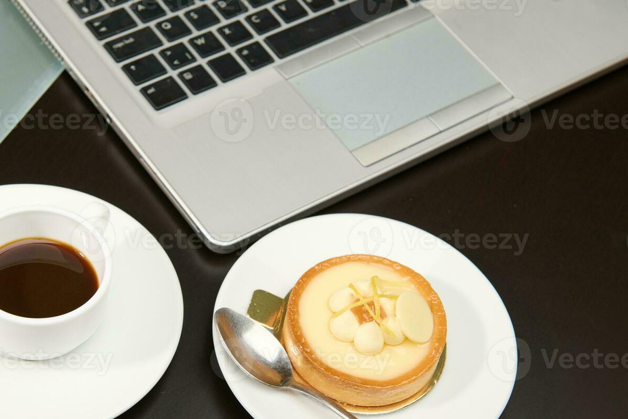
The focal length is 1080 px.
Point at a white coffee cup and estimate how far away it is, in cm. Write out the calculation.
Location: (50, 327)
Edges: (7, 355), (68, 211)
Span in the image = sqrt((68 - 7)^2 + (355 - 211)^2) = 156 px
Actual span: about 7.1 cm
Depth = focal length * actual span / span in the image = 1080 * 7.1 / 156 = 49.2 cm
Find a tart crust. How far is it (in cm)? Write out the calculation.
Location: (350, 382)
Edges: (282, 342), (443, 349)
Span in the image = sqrt((443 - 282)^2 + (349 - 342)^2) = 161 px
Actual span: about 7.6 cm
Depth = focal length * actual span / span in the image = 1080 * 7.6 / 161 = 51.0 cm
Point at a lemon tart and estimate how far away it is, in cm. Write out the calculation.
Location: (364, 329)
Edges: (287, 308), (441, 352)
Span in the image = sqrt((441 - 287)^2 + (352 - 308)^2) = 160 px
Actual span: about 7.6 cm
Depth = focal length * actual span / span in the image = 1080 * 7.6 / 160 = 51.3 cm
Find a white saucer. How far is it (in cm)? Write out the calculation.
Location: (458, 379)
Edges: (231, 270), (505, 401)
Span in the image = sqrt((505 - 231)^2 + (401 - 270)^2) = 304 px
Actual span: about 15.0 cm
Depth = focal length * actual span / span in the image = 1080 * 15.0 / 304 = 53.3 cm
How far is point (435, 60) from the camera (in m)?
0.641
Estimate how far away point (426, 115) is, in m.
0.615
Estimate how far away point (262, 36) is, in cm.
63.2
